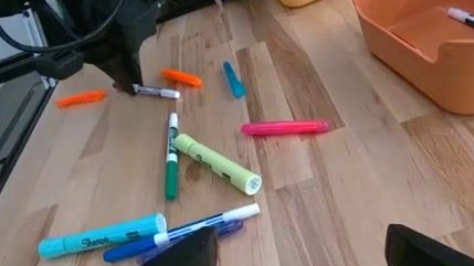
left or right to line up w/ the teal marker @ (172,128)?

Left, judging by the image.

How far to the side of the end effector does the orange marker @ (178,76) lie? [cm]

Approximately 13.9 centimeters left.

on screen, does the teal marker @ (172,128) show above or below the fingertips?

In the photo, the teal marker @ (172,128) is above the fingertips.

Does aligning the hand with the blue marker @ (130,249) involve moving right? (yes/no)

No

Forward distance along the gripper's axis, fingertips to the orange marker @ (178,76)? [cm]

40.8 centimeters more.

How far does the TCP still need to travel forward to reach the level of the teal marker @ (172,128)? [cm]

29.9 centimeters.

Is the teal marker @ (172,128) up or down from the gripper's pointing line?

Shift down.

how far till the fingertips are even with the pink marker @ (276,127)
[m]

Around 0.251 meters forward.

